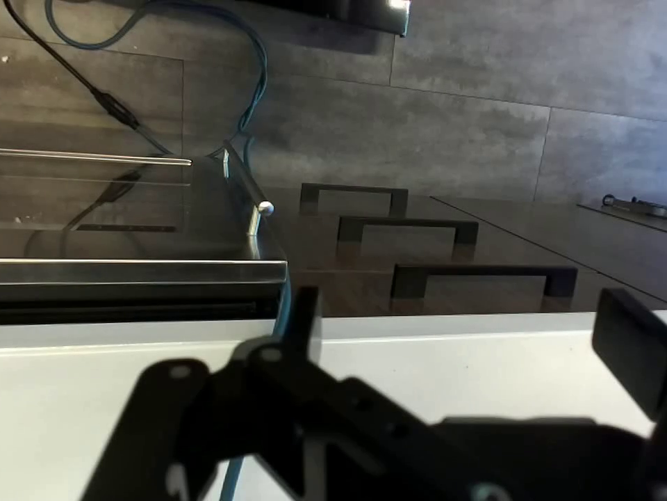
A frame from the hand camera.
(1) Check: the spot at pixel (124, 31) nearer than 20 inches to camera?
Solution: No
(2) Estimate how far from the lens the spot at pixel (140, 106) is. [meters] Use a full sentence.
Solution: The spot at pixel (140, 106) is at a depth of 1.337 meters.
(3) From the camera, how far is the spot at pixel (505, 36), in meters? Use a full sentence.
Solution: Along the camera's viewing axis, the spot at pixel (505, 36) is 1.474 meters out.
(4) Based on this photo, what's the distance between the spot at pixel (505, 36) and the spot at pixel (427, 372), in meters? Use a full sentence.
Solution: The spot at pixel (505, 36) and the spot at pixel (427, 372) are 1.378 meters apart.
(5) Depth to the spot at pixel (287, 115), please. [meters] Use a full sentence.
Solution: In camera coordinates, the spot at pixel (287, 115) has a depth of 1.403 meters.
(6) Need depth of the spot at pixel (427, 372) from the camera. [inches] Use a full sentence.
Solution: In camera coordinates, the spot at pixel (427, 372) has a depth of 15.0 inches.
